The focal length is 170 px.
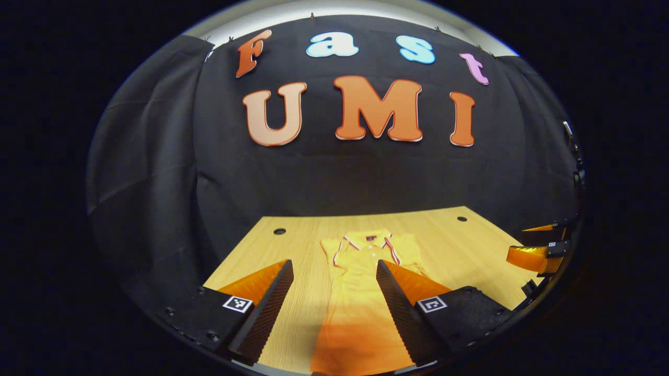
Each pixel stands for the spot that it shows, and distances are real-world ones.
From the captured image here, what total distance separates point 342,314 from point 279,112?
76.7cm

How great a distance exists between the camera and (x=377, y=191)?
72.6cm

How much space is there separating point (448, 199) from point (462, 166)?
212mm

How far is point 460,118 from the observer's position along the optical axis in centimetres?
52.3

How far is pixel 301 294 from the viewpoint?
0.315 m

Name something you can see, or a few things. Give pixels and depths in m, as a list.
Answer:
- striped collar (355,243): 0.534 m

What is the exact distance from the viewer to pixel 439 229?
575 mm

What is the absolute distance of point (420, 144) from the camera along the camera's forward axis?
60.8 cm

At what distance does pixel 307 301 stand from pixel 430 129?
2.577 feet

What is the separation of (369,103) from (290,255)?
26.54 inches

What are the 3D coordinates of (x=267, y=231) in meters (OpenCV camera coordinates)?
(-0.281, 0.190, 0.646)

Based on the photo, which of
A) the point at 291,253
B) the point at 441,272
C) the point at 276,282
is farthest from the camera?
the point at 291,253

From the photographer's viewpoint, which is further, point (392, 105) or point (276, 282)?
point (392, 105)

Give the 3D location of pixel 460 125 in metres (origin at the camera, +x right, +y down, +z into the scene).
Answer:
(0.569, -0.340, 0.537)

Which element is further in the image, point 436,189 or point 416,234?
point 436,189

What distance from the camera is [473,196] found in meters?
0.706

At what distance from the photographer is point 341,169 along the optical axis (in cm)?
68.8

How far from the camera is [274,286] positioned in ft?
0.299
